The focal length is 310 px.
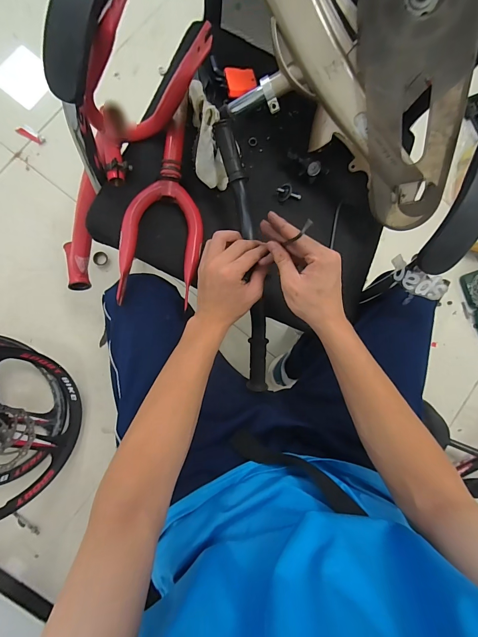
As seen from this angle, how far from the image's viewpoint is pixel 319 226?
1.756ft

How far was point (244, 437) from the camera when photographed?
45.1 cm

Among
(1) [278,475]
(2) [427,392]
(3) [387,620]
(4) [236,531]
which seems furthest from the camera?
(2) [427,392]

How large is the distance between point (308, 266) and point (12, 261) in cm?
94.6

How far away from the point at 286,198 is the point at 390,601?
1.667 feet

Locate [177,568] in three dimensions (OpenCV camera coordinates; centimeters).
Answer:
(-6.9, 28.2, 35.1)

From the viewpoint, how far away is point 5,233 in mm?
914

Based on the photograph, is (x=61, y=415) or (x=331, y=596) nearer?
(x=331, y=596)

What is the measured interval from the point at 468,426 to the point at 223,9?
4.446ft

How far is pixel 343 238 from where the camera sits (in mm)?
543

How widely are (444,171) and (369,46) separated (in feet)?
0.646

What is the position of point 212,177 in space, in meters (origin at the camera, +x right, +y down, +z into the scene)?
(-0.040, -0.217, 0.478)

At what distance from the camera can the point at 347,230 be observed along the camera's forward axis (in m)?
0.547

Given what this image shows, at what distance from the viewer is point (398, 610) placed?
21.8cm

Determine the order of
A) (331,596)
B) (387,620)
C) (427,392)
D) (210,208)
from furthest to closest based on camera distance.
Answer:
(427,392)
(210,208)
(331,596)
(387,620)

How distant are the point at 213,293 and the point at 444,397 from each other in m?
1.038

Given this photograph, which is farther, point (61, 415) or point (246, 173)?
point (61, 415)

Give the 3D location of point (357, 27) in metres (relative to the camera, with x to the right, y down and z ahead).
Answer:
(0.152, -0.372, 0.398)

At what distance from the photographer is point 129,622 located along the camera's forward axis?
0.225 meters

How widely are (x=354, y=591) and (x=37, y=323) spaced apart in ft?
3.318

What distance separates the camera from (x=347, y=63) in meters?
0.416

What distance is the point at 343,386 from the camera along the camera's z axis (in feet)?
1.247

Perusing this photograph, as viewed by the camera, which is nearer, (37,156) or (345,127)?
(345,127)
